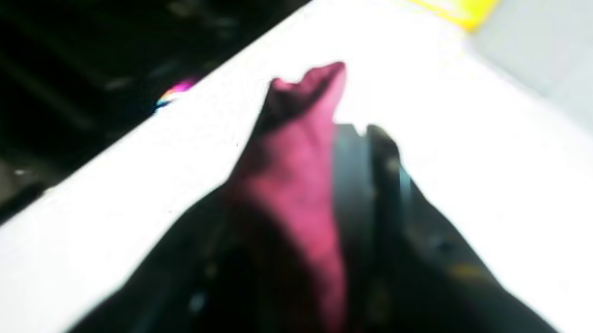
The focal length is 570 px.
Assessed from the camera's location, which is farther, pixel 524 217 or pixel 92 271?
pixel 524 217

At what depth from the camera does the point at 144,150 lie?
0.428 metres

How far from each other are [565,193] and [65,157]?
0.689m

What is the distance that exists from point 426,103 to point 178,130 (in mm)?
251

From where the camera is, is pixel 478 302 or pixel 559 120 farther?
pixel 559 120

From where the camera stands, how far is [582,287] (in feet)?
1.523

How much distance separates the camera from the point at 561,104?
0.610 metres

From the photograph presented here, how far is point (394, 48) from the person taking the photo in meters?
0.608

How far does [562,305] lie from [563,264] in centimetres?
4.4

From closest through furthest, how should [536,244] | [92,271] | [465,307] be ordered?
1. [465,307]
2. [92,271]
3. [536,244]

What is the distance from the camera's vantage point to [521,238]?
1.573 ft

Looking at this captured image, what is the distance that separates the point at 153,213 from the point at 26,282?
91 mm

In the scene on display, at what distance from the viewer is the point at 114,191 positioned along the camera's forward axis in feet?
1.307

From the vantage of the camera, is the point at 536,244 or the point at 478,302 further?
the point at 536,244

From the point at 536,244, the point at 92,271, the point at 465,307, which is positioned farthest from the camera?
the point at 536,244

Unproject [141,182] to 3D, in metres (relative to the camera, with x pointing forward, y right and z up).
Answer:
(0.408, -0.110, -0.012)

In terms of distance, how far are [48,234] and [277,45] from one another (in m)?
0.289

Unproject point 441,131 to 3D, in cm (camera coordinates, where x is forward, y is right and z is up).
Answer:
(54.2, 14.0, 3.3)

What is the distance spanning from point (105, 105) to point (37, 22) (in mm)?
153

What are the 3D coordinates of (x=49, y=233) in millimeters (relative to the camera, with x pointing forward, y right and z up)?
(364, -157, -44)

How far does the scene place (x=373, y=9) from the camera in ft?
2.125

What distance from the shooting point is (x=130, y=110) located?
2.704ft

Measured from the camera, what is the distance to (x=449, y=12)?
2.209 ft
